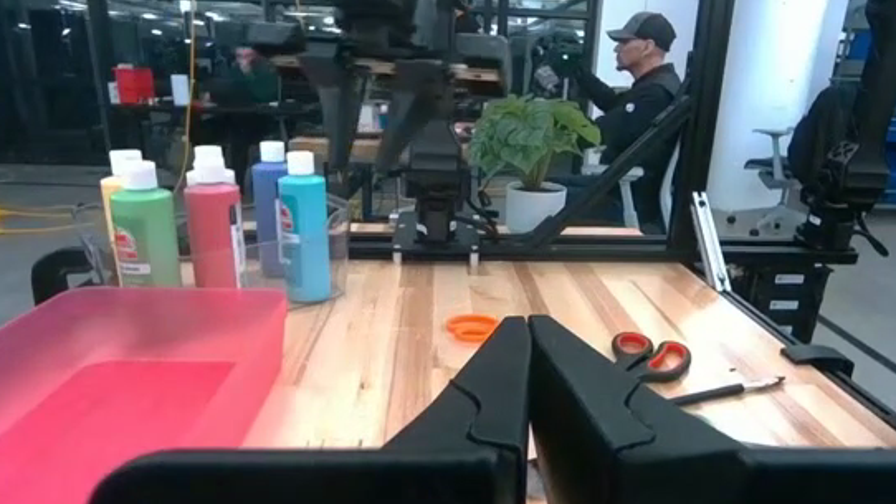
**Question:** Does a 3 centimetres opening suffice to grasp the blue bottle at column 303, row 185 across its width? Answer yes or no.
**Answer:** no

